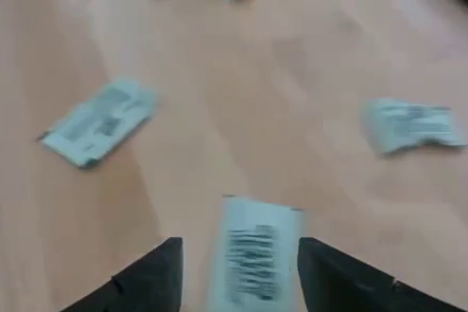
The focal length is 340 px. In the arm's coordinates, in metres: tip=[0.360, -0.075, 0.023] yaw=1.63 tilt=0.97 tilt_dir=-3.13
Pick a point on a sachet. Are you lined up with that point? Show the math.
Sachet: pixel (254, 267)
Spot straight below the gripper: (226, 288)
Offset right in the picture ≈ 0.012 m
Offset up in the picture ≈ 0.009 m
Picture right, in the arm's axes = (cos(yaw), sin(yaw)) = (cos(1.63), sin(1.63)) = (-0.059, 0.998)
Picture up, in the arm's axes = (-sin(yaw), cos(yaw)) = (-0.998, -0.059)
Move = offset right × picture right + offset up × picture up = 0.012 × (-0.059, 0.998) + 0.009 × (-0.998, -0.059) = (-0.010, 0.011) m
Target = tip + move = (0.360, -0.075) + (-0.010, 0.011) = (0.350, -0.064) m
Distance to move = √((-0.010)² + 0.011²) = 0.015 m
Lined up (within 0.02 m)? 0.015 < 0.02, so yes
